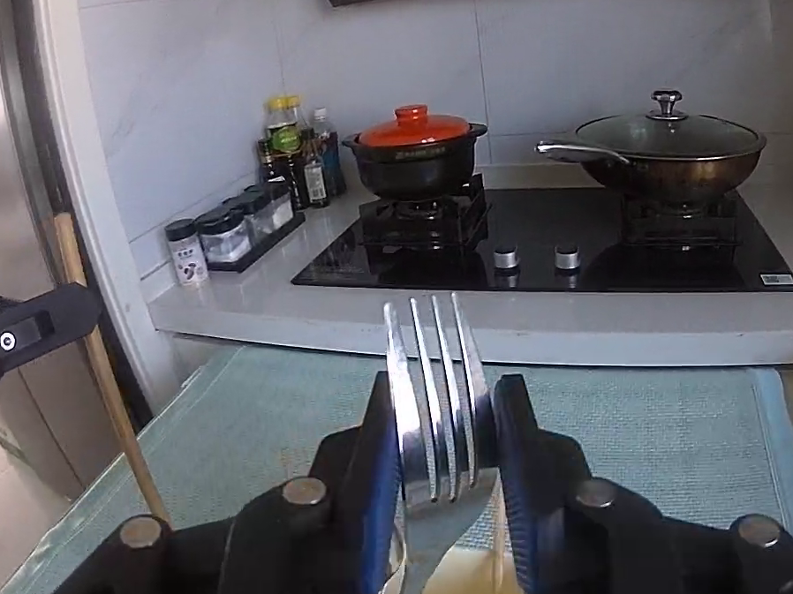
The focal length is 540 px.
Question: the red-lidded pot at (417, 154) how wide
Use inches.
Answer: Approximately 8.1 in

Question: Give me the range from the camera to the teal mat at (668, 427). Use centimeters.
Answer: Approximately 52.2 cm

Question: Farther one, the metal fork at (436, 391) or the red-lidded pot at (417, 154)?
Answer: The red-lidded pot

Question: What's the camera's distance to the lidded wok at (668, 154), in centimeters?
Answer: Approximately 68.7 cm

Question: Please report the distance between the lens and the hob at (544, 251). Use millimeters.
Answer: Approximately 825 mm

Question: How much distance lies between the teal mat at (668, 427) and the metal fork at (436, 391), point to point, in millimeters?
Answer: Approximately 493 mm

